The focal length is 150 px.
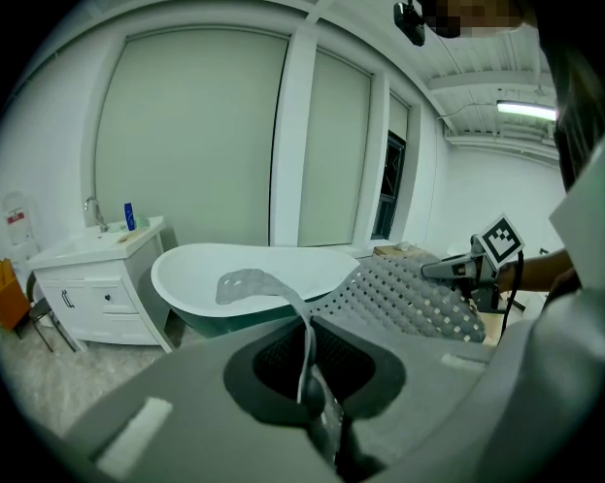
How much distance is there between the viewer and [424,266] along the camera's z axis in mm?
235

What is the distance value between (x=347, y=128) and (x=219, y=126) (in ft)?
3.38

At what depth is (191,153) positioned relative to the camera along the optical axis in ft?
2.42

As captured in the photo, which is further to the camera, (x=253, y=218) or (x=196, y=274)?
(x=253, y=218)

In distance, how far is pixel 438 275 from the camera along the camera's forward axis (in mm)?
203

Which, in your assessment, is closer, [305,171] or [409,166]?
[305,171]

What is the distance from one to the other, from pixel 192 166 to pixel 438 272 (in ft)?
4.06

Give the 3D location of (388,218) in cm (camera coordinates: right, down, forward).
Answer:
(109.5, -29.4, 168.8)

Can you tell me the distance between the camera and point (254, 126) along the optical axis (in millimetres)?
846

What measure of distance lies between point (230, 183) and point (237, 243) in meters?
0.44

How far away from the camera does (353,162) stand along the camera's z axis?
1.23m

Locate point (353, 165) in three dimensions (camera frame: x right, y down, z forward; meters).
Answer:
(0.478, -0.719, 1.245)

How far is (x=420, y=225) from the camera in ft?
5.41

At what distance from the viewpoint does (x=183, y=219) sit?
0.84m

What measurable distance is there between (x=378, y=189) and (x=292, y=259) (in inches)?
39.75

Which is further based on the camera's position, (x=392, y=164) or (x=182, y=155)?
(x=392, y=164)

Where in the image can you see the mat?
(411, 297)

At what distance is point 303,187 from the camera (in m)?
1.13
